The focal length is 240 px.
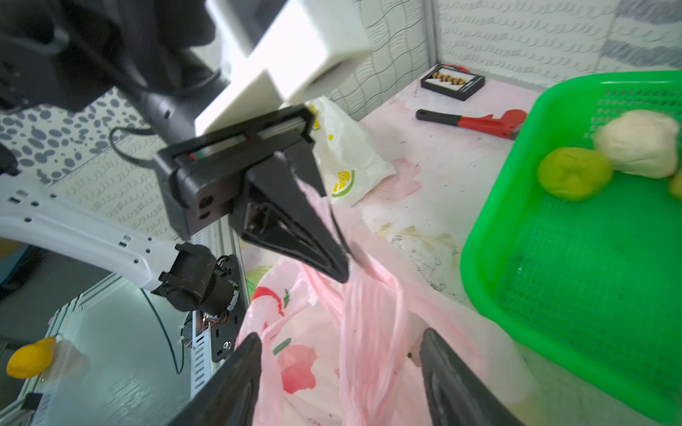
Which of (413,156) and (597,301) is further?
(413,156)

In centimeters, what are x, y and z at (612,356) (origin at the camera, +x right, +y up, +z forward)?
(28.1, -14.2, 24.4)

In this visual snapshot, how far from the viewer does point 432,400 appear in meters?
0.084

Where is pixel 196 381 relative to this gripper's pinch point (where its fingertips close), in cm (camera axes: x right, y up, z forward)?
(-24.0, -22.2, 30.7)

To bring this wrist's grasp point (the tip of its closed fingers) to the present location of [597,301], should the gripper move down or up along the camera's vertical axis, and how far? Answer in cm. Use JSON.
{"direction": "down", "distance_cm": 4.9}

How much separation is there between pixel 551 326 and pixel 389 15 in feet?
2.267

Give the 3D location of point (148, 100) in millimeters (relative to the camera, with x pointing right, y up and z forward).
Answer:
(-118, 63, 148)

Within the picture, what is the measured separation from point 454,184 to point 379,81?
41.6cm

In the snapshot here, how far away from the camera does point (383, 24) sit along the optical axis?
0.620 meters

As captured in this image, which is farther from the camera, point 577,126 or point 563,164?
point 577,126

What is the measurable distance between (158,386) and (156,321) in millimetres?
141

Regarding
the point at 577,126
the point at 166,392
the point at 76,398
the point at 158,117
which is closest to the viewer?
the point at 158,117

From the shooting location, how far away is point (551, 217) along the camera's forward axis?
1.113 ft

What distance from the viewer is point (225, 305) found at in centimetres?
45.0

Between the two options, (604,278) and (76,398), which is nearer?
(604,278)

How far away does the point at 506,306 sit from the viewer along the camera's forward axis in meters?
0.302

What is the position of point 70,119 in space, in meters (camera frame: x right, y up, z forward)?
(-0.525, 0.163, 0.467)

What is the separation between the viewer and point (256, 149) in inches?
5.14

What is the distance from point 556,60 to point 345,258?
60.7cm

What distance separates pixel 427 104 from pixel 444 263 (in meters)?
0.402

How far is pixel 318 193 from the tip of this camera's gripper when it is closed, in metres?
0.075

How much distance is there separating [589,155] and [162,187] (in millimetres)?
450

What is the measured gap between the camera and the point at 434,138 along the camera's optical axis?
52.2 cm

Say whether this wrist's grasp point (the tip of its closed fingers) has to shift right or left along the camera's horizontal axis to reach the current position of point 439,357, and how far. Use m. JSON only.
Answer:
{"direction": "right", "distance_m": 0.033}

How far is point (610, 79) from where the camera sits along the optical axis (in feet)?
1.061

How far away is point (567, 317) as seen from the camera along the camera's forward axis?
0.274 meters

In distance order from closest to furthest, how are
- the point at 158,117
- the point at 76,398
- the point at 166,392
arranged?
the point at 158,117
the point at 166,392
the point at 76,398
